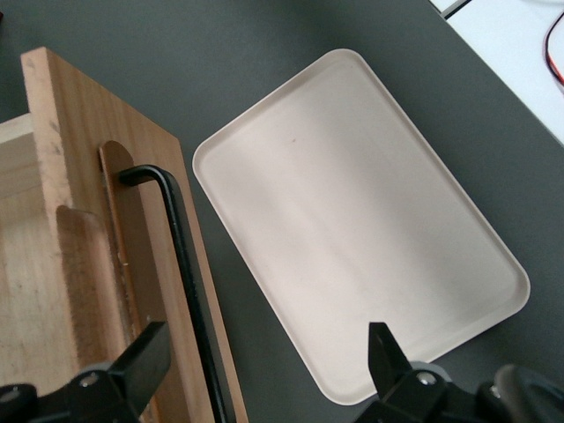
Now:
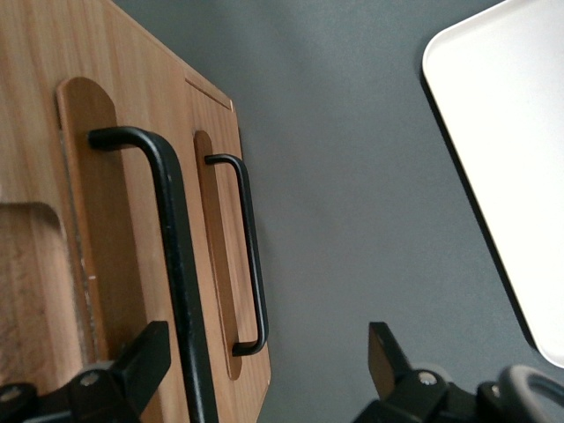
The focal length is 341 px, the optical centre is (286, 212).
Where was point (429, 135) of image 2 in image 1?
[211, 219]
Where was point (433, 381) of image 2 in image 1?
on the gripper
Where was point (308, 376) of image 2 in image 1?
out of view
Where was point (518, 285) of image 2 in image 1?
[300, 333]
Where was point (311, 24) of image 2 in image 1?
hidden
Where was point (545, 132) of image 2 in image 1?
[294, 202]
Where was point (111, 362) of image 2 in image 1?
on the gripper
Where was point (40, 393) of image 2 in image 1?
on the gripper
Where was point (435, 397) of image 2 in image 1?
on the gripper
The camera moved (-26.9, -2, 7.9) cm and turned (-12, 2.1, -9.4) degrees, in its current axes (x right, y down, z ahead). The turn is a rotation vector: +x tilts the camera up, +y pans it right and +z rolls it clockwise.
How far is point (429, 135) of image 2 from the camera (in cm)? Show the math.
Match in image 1: (211, 219)
Lens distortion: small
Corrected for the turn = (211, 219) rotated by (12, -2.1, 9.4) degrees = (202, 133)
Parallax in x = 202 - 429 = -227 px
Pixels from centre = 202 - 286 = -84 px
Depth = (focal length * move right - pixels from centre * move ahead) / parallax = (341 * (-26.9) - (-84) * 7.9) / (-227) = (-9172.9 - (-663.6)) / (-227) = -8509.3 / (-227) = 37.5 cm
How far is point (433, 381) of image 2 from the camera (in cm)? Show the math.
Match in image 1: it moves with the camera, so can't triangulate
Depth ~ 9.3 cm
